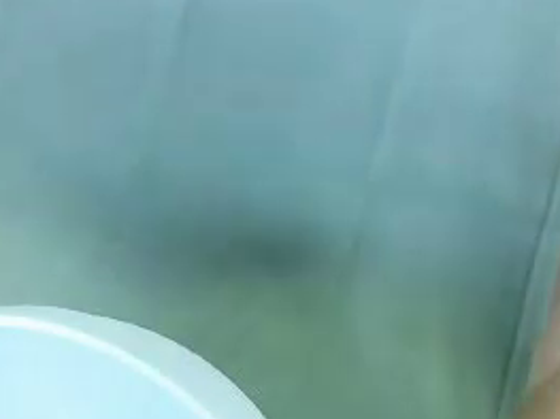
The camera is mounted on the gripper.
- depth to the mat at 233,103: 0.37 m
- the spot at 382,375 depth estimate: 0.34 m
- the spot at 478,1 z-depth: 0.34 m
